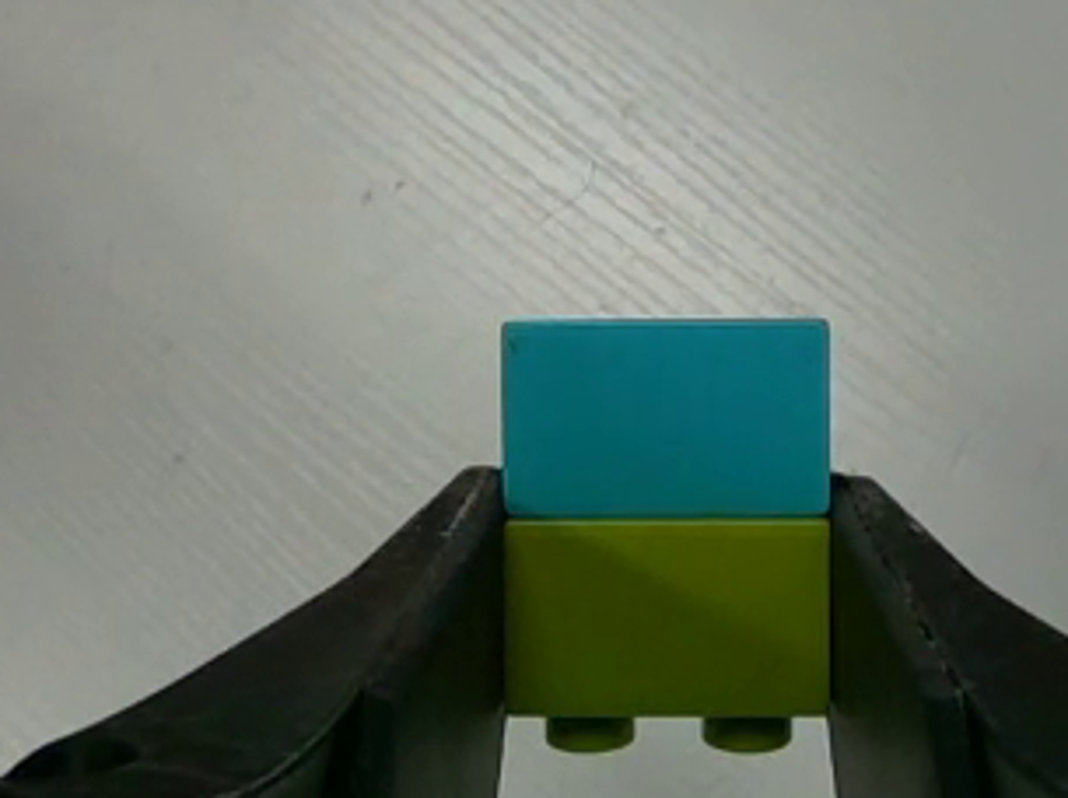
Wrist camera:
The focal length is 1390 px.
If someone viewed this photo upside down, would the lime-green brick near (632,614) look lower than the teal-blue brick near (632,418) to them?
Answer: no
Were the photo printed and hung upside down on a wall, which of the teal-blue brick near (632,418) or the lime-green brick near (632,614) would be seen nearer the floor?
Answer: the teal-blue brick
